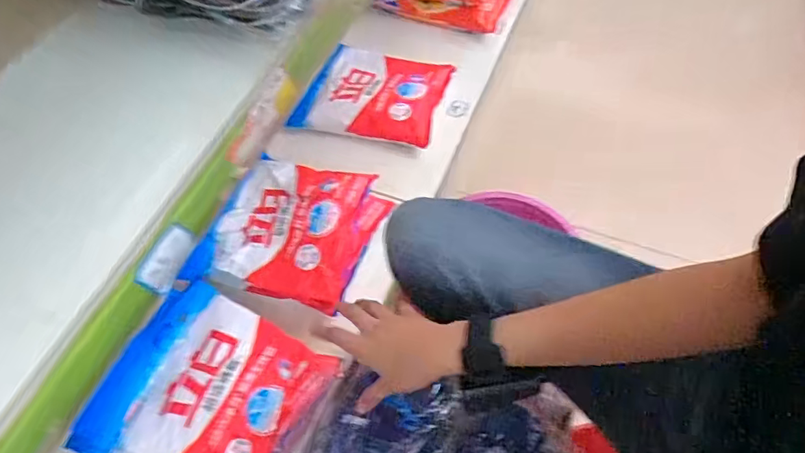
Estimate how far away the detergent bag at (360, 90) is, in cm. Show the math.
Opposite edges: (286, 126), (455, 68)
True size ≈ 37.5 cm
Size in the image = √((455 - 286)² + (126 - 68)²) = 179 px
Focal length ≈ 520 px
Distance = focal length · true size / size in the image = 520 · 37.5 / 179 = 108.9 cm
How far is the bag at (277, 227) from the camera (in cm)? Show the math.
Opposite edges: (212, 227), (357, 261)
True size ≈ 24.8 cm
Size in the image = √((357 - 212)² + (261 - 227)²) = 149 px
Distance = focal length · true size / size in the image = 520 · 24.8 / 149 = 86.6 cm
